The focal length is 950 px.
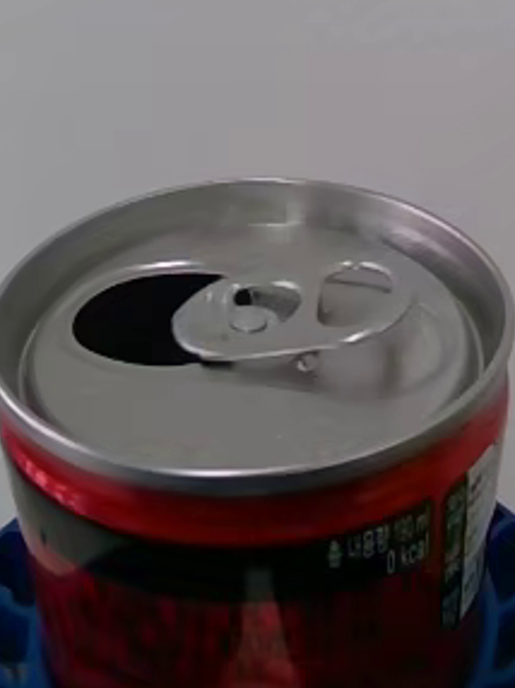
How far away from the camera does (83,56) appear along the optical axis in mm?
195

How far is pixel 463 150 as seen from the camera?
0.18 meters

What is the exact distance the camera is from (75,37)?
0.19 metres

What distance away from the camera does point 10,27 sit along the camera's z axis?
0.20m

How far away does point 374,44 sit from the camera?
0.18 metres
